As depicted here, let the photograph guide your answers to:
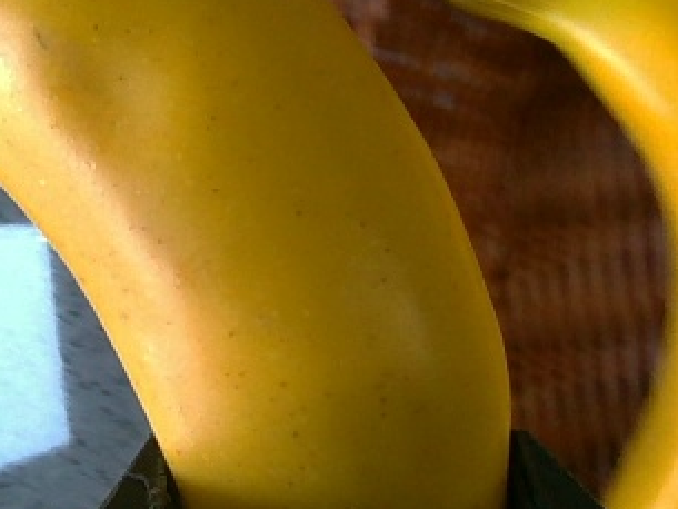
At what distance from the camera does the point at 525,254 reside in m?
0.240

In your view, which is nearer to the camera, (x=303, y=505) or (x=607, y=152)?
(x=303, y=505)

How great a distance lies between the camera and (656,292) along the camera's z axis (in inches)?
9.05

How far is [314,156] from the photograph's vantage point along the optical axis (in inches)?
3.18

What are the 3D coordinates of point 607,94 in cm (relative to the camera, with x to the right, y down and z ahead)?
(5.7, -3.4, 19.4)

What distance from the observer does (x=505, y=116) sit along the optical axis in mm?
237

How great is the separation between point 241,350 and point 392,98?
3.0 cm

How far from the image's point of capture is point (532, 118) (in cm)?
23.8

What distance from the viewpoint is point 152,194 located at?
8.0 cm

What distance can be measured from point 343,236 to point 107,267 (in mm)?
23

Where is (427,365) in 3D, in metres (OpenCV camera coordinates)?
(0.008, 0.010, 0.083)

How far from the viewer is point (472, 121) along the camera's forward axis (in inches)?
9.01

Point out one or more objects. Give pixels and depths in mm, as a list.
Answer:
- banana [205,298]: 81 mm

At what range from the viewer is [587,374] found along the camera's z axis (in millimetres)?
236

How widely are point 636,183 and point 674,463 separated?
72 mm

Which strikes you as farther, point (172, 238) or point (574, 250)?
point (574, 250)
